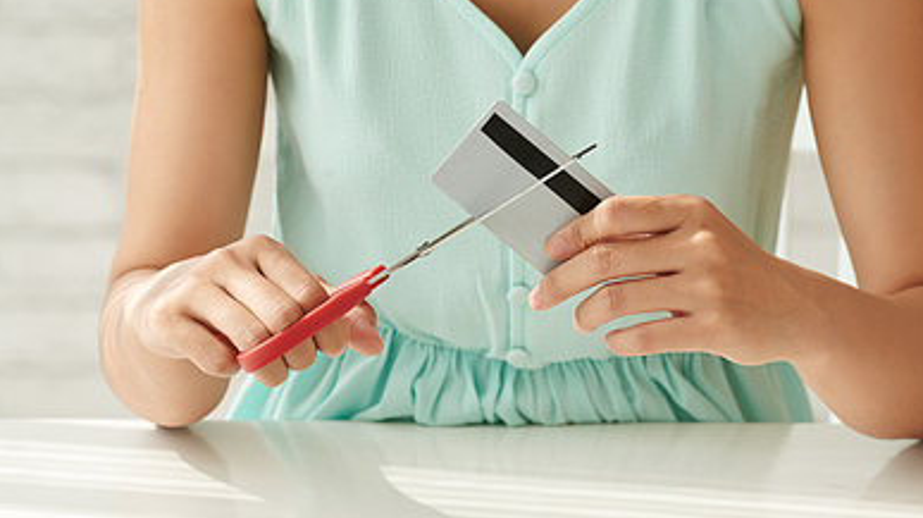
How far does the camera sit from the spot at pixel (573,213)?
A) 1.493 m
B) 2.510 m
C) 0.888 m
C

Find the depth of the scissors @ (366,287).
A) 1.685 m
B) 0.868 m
B

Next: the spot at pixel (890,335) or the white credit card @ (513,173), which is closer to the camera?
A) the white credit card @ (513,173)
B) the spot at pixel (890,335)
A

